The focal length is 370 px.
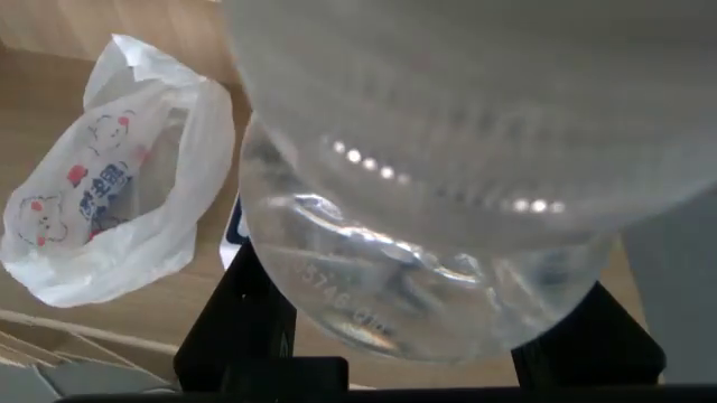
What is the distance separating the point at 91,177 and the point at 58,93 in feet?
0.930

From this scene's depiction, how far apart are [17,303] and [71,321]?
75 millimetres

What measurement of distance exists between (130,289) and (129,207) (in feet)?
0.374

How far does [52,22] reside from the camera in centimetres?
63.4

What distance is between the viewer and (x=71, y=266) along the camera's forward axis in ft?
1.308

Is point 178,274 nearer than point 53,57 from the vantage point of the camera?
Yes

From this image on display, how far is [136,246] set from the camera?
1.397 ft

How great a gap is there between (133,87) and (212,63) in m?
0.153

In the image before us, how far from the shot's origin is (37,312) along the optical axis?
0.433m

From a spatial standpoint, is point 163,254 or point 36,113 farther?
point 36,113

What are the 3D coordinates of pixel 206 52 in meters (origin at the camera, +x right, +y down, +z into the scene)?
(-0.256, -0.251, 0.620)

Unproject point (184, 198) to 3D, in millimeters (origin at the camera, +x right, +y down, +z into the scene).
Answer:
(-227, -2, 478)

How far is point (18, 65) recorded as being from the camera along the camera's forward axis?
26.77 inches

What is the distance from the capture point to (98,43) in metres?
0.648

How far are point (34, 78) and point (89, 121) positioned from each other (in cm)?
28.5

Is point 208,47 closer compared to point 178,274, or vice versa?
point 178,274

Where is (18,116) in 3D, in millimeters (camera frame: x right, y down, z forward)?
(-564, -138, 606)

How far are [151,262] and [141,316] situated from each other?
0.209 feet

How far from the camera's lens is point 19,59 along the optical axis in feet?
2.260

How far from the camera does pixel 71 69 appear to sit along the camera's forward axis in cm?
68.9

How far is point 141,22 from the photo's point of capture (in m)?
0.600
